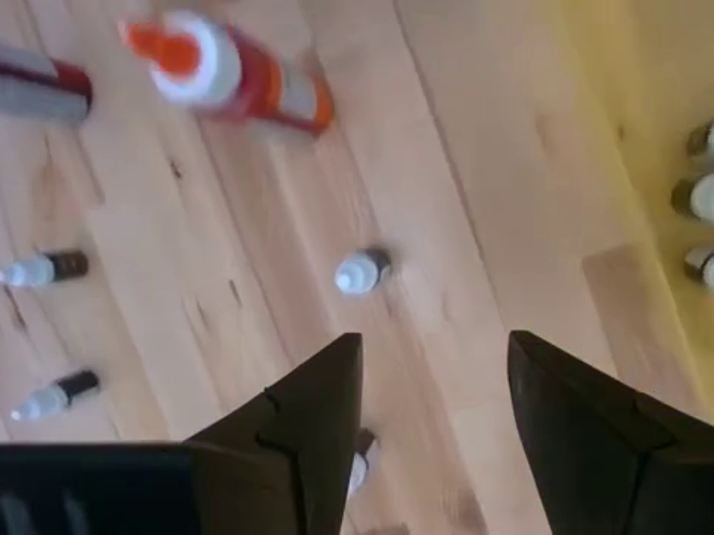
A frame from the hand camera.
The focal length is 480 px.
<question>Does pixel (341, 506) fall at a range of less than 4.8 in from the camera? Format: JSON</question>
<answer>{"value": true}</answer>
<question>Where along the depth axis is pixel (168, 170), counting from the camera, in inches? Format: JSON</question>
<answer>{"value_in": 11.1}</answer>
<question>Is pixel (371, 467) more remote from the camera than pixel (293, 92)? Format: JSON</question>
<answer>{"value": true}</answer>
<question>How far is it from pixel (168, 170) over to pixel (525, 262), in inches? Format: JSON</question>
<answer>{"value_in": 7.9}</answer>
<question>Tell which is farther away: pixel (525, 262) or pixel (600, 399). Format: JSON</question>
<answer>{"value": "pixel (525, 262)"}</answer>
